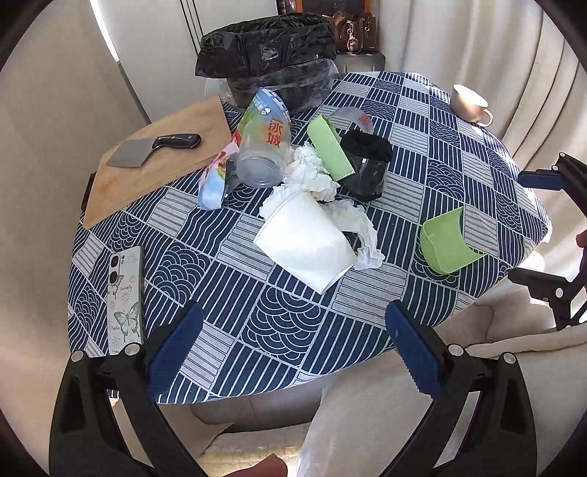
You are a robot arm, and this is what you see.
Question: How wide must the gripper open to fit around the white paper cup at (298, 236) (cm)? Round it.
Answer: It measures about 9 cm.

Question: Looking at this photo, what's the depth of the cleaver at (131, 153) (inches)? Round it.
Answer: Roughly 15 in from the viewpoint.

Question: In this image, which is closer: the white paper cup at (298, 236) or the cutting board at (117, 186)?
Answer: The white paper cup is closest.

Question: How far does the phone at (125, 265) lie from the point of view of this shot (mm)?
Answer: The camera is 263 mm from the phone at (125, 265).

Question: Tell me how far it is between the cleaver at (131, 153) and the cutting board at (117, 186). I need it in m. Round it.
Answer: Around 0.09 m.

